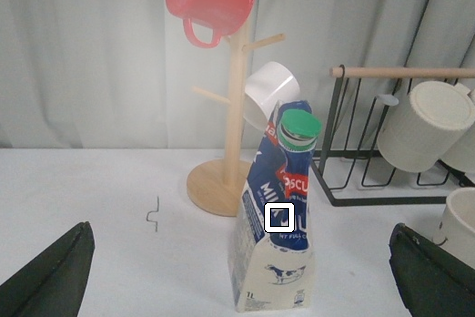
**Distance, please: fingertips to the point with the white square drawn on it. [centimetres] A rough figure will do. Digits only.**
22

